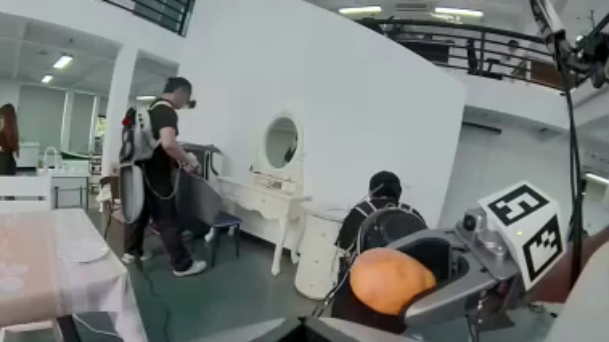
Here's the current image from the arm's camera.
Estimate the distance from the camera to the food seen at (388, 278). Answer: Roughly 0.203m.
gripper aperture needed for the food seen at (388, 278)? Answer: Roughly 0.062m.
